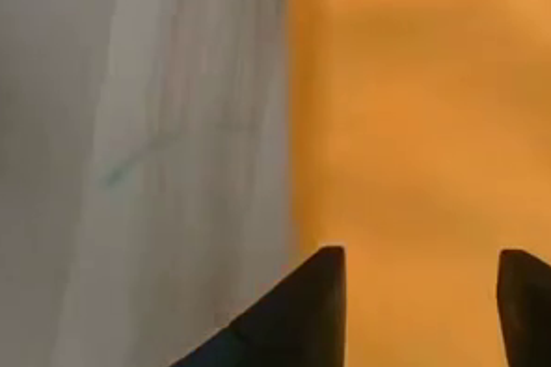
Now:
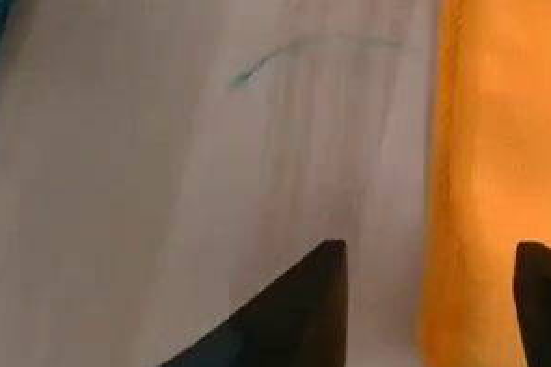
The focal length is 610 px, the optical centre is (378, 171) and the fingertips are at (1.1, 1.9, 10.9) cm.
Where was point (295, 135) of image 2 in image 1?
[169, 217]
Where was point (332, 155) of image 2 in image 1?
[204, 229]
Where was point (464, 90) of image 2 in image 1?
[317, 167]
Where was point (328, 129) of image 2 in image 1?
[199, 209]
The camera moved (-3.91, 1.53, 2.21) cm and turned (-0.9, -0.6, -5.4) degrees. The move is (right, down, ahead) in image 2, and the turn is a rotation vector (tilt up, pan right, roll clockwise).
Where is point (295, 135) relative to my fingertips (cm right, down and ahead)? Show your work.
Match in image 1: (169, 217)
Lens distortion: small
Corrected for the turn = (169, 217) rotated by (0.9, 0.6, 5.4) degrees = (173, 188)
Shift in x = 173 - 295 = -122 px
Pixels from centre = 173 - 378 = -205 px
Depth = (focal length * move right - pixels from centre * move ahead) / shift = (610 * (-3.91) - (-205) * 2.21) / (-122) = (-2385.1 - (-453.05)) / (-122) = -1932.05 / (-122) = 15.8 cm
Right of the camera = (x - centre x) * depth / focal length = (295 - 378) * 15.8 / 610 = -2.1 cm
Down from the camera = (y - centre y) * depth / focal length = (135 - 171) * 15.8 / 610 = -0.9 cm
Offset = (right, down, depth) - fingertips = (-2.1, -0.9, 15.8) - (1.1, 1.9, 10.9) = (-3.2, -2.8, 4.9) cm
Is that point where the fingertips would close? no
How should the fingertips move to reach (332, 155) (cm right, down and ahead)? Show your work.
Match in image 1: (204, 229)
Lens distortion: small
Corrected for the turn = (204, 229) rotated by (0.9, 0.6, 5.4) degrees = (207, 203)
Shift in x = 207 - 332 = -125 px
Pixels from centre = 207 - 378 = -171 px
Depth = (focal length * move right - pixels from centre * move ahead) / shift = (610 * (-3.91) - (-171) * 2.21) / (-125) = (-2385.1 - (-377.91)) / (-125) = -2007.19 / (-125) = 16.1 cm
Right of the camera = (x - centre x) * depth / focal length = (332 - 378) * 16.1 / 610 = -1.2 cm
Down from the camera = (y - centre y) * depth / focal length = (155 - 171) * 16.1 / 610 = -0.4 cm
Offset = (right, down, depth) - fingertips = (-1.2, -0.4, 16.1) - (1.1, 1.9, 10.9) = (-2.3, -2.3, 5.2) cm
Is that point where the fingertips would close? no
